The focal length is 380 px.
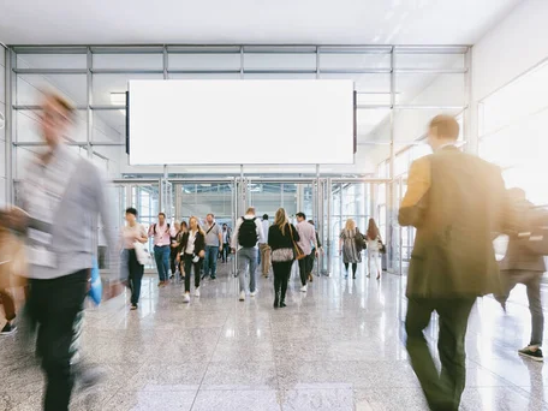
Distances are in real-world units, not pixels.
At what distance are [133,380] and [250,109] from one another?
9888mm

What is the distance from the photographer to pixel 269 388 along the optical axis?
3037mm

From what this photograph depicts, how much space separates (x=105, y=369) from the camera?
11.4ft

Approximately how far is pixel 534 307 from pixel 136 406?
12.8ft

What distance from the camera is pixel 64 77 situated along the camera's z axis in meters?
12.6

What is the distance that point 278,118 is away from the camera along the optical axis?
11.9 m

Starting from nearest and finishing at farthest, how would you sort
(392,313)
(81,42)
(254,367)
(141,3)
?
(254,367) → (392,313) → (141,3) → (81,42)

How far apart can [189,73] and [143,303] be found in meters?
8.30

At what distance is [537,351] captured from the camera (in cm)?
377

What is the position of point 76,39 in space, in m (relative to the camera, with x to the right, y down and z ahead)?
(-6.12, -5.14, 11.44)

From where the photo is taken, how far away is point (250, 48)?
1206cm

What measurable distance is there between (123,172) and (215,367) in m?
10.8

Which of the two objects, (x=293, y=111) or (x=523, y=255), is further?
(x=293, y=111)

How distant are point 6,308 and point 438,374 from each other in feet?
16.7

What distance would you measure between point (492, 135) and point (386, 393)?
1083 centimetres

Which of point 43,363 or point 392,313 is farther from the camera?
point 392,313

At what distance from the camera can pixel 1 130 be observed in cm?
1145

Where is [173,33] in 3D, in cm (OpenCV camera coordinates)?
(-302, -518, 1119)

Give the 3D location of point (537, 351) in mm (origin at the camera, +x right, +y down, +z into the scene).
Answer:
(2600, 1442, 3773)

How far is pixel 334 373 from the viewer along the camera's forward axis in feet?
11.1

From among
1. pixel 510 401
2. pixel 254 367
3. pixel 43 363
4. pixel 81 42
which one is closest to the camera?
pixel 43 363

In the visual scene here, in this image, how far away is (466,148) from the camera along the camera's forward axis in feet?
40.2

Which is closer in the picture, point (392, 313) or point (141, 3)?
point (392, 313)
